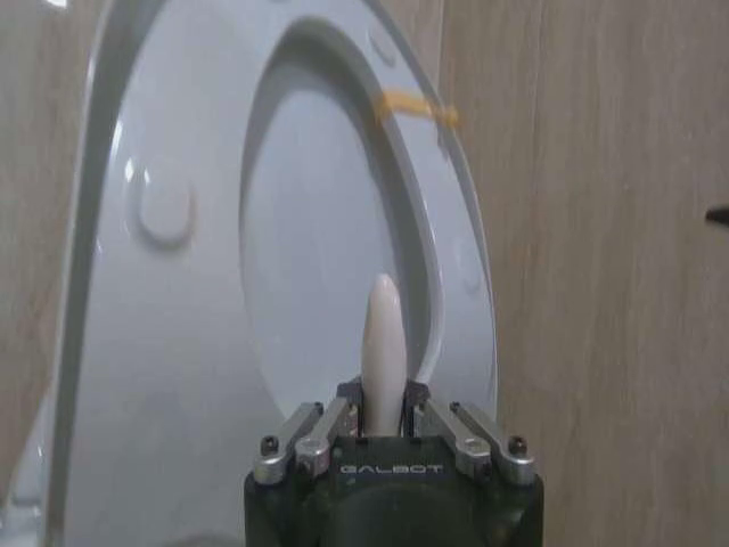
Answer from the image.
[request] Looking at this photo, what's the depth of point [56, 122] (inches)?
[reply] 17.2 inches.
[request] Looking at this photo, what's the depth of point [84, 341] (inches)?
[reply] 6.8 inches.
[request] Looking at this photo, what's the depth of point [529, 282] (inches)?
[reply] 27.9 inches.
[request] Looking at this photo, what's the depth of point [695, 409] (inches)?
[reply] 19.8 inches.
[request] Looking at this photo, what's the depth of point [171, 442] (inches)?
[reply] 7.4 inches.
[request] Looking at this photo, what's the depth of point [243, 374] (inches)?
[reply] 8.4 inches.
